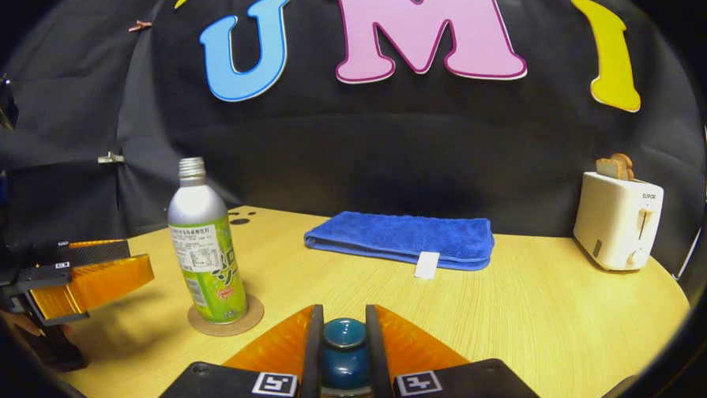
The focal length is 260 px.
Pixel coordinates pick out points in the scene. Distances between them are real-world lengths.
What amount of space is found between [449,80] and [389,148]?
0.20m

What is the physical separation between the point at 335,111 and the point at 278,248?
0.34 meters

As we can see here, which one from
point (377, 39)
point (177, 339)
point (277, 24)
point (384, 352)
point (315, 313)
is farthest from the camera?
point (277, 24)

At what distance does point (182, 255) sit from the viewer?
194mm

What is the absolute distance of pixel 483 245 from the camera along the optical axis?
38.8cm

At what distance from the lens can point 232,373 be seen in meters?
0.06

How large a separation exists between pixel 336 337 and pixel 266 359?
1.46 inches

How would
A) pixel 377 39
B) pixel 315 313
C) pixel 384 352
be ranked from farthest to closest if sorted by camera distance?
pixel 377 39, pixel 315 313, pixel 384 352

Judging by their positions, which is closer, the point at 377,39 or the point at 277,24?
the point at 377,39

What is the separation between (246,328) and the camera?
0.23 metres

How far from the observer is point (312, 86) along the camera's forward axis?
20.10 inches

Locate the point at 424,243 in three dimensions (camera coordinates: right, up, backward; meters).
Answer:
(0.124, -0.088, -0.424)

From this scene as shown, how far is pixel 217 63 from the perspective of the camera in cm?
57.5

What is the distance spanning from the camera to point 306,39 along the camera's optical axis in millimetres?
469

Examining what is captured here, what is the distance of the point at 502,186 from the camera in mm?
444

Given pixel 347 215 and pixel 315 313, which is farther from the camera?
pixel 347 215

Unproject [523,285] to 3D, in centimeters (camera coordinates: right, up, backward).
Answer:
(24.6, -14.1, -28.5)

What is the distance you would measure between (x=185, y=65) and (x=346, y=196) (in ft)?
2.60

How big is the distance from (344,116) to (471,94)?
0.881 feet

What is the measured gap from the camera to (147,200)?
30.58 inches

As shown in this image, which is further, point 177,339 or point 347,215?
point 347,215

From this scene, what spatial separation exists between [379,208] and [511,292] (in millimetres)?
363

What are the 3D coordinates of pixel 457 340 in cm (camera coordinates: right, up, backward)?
(11.0, -16.7, -20.9)
